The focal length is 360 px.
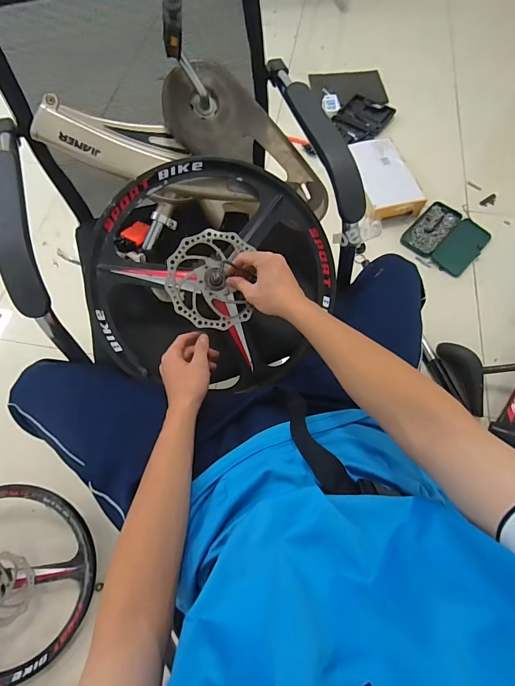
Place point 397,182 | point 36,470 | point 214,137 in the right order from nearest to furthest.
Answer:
point 214,137 < point 36,470 < point 397,182

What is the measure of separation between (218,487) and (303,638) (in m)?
0.201

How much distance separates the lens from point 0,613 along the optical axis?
79.1 cm

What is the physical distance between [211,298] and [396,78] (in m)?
1.950

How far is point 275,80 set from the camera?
667mm

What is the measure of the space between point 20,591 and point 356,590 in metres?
0.888

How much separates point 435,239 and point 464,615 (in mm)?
1300

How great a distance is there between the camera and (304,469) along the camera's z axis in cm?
38.8

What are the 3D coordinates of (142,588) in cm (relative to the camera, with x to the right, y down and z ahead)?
(-10.8, 23.2, 33.6)

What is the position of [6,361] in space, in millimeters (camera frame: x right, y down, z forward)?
(-823, 61, 1167)

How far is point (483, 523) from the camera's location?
259 mm

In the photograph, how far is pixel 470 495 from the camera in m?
0.274

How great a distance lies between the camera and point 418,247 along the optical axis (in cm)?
127.2

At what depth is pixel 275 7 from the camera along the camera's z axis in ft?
6.709

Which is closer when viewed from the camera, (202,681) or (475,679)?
(475,679)

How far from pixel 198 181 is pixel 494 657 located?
656mm

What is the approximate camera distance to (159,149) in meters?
0.620

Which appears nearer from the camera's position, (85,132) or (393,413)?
(393,413)

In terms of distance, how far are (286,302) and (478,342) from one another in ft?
3.015

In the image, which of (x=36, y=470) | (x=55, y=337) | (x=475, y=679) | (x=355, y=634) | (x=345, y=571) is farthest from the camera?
(x=36, y=470)

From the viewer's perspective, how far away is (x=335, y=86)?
5.247 ft

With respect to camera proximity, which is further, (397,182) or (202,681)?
(397,182)

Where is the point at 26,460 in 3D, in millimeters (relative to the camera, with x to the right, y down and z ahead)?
(-693, 353, 1068)
